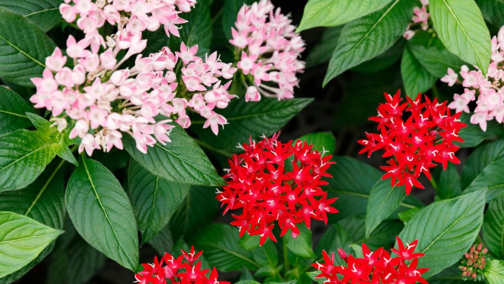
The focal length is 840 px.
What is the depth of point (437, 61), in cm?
61.5
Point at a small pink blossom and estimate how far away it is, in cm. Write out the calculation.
Location: (268, 50)
Endpoints: (256, 2), (280, 99)
Size in pixels = sqrt((280 - 256)^2 + (99 - 2)^2) = 100 px
Real size: about 7.0 cm
Depth = focal length * real size / size in pixels = 840 * 7.0 / 100 = 58.8 cm
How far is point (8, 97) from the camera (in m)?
0.536
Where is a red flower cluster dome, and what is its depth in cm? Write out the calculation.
Location: (276, 187)
Endpoints: (220, 201), (330, 174)
Size in pixels = sqrt((330 - 220)^2 + (201 - 174)^2) = 113 px
Real size: about 7.3 cm
Depth = focal length * real size / size in pixels = 840 * 7.3 / 113 = 54.3 cm
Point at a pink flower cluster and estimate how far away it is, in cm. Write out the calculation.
Location: (126, 92)
Endpoints: (30, 99), (227, 87)
Size in pixels = sqrt((227 - 30)^2 + (99 - 87)^2) = 197 px
Real size: about 11.3 cm
Depth = focal length * real size / size in pixels = 840 * 11.3 / 197 = 48.2 cm
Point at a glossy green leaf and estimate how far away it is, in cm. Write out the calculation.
Location: (102, 213)
Endpoints: (80, 157), (132, 270)
Size in pixels = sqrt((132 - 80)^2 + (270 - 157)^2) = 124 px
Real size: about 7.8 cm
Depth = focal length * real size / size in pixels = 840 * 7.8 / 124 = 52.8 cm
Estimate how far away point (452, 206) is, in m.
0.543
